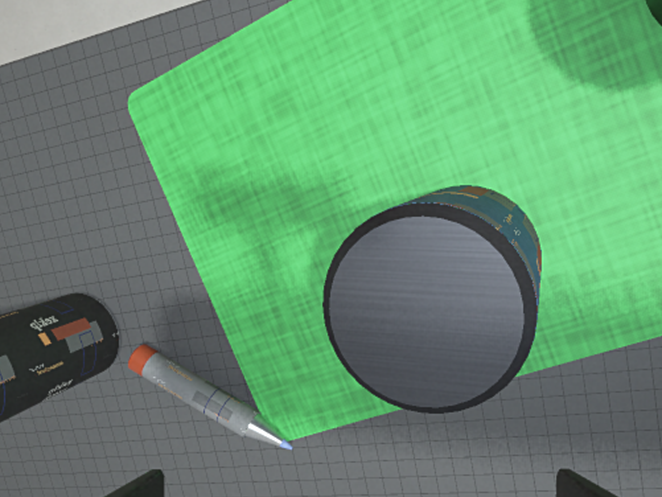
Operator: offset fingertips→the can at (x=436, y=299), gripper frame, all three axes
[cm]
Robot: right: 2.5 / up: 4.6 / forward: 4.7
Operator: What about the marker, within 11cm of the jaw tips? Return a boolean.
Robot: False
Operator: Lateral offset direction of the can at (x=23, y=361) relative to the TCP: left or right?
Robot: left
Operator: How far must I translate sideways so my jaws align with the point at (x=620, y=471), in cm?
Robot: right: 13.2
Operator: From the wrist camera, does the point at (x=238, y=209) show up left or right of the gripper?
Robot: left
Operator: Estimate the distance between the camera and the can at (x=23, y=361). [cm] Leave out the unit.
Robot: 30.8
